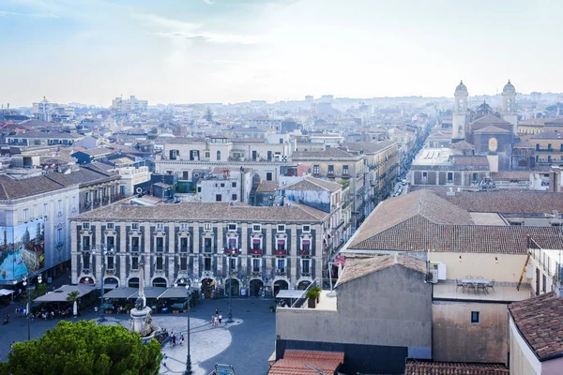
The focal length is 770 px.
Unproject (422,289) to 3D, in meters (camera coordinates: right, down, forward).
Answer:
(7.10, 5.12, 38.84)

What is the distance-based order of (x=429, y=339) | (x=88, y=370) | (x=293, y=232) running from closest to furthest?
(x=88, y=370) → (x=429, y=339) → (x=293, y=232)

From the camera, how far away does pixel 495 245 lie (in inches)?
1738

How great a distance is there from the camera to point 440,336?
38.9 meters

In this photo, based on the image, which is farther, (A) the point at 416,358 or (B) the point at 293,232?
(B) the point at 293,232

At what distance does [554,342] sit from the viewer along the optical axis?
25.4m

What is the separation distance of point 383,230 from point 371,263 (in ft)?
26.6

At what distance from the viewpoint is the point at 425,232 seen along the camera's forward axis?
1864 inches

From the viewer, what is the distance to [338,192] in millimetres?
78688

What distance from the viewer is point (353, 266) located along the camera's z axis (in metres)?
43.2

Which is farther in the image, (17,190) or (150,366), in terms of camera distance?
(17,190)

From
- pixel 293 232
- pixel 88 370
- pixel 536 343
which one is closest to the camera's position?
pixel 536 343

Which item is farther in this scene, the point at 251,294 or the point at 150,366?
the point at 251,294

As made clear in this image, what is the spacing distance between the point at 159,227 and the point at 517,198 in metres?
31.8

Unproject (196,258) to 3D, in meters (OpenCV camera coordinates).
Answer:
(-7.51, 6.26, 68.31)

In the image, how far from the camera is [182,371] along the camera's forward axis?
4869 centimetres

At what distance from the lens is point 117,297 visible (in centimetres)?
6394

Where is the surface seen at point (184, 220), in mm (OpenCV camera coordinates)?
(-8600, 2950, 68438)

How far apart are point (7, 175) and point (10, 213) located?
814cm

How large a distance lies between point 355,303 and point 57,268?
4627 centimetres

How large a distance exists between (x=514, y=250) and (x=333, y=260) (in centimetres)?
3032

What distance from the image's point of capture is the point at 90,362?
31.7 metres

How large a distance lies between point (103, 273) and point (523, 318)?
45.9 metres
